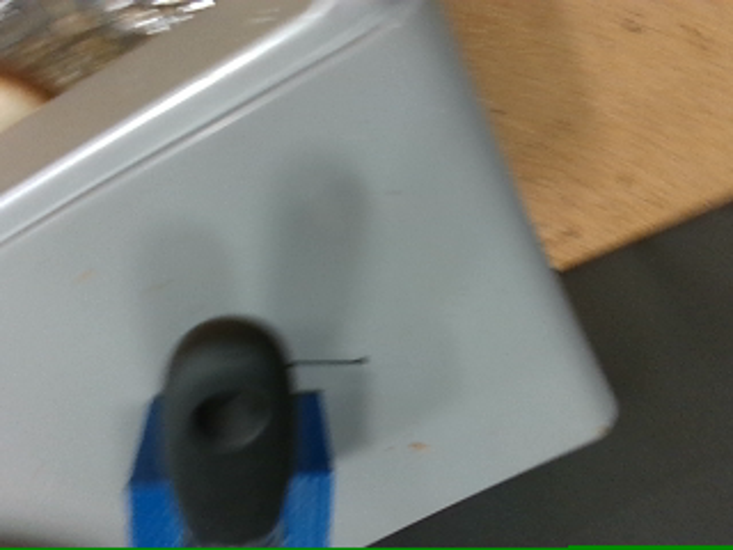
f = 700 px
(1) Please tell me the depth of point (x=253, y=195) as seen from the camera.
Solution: around 170 millimeters
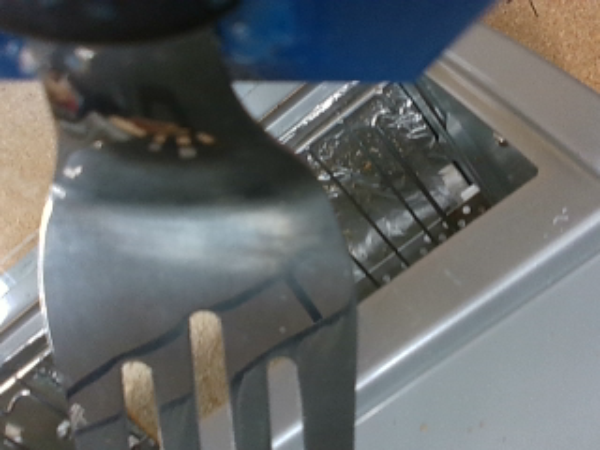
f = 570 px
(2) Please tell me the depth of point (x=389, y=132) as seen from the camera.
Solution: around 319 millimeters
